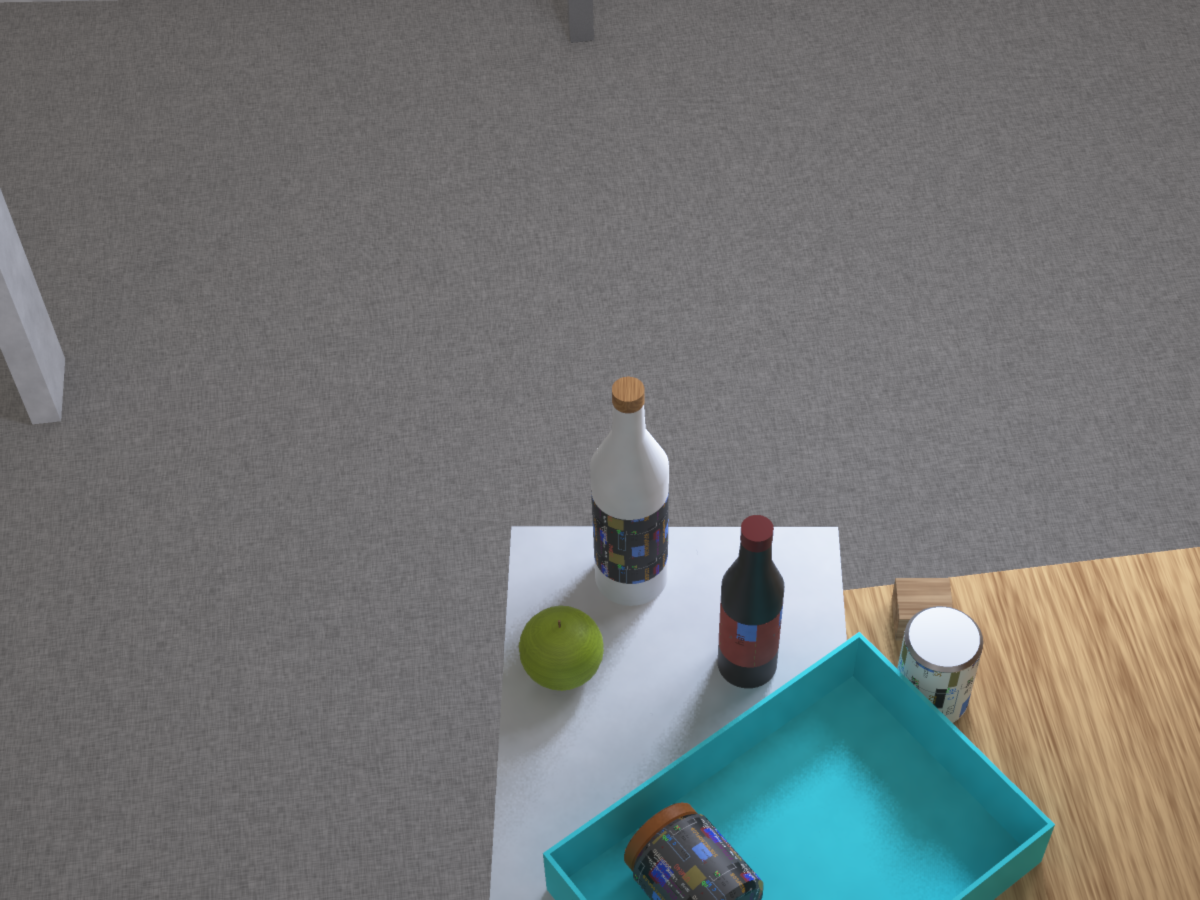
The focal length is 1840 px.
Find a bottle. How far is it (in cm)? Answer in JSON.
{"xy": [751, 609], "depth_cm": 172.7}
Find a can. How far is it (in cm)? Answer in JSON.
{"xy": [942, 657], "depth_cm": 172.6}
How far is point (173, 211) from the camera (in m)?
3.52
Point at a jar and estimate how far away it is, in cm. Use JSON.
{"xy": [688, 860], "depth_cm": 162.7}
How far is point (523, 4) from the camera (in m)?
3.88
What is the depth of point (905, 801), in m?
1.75
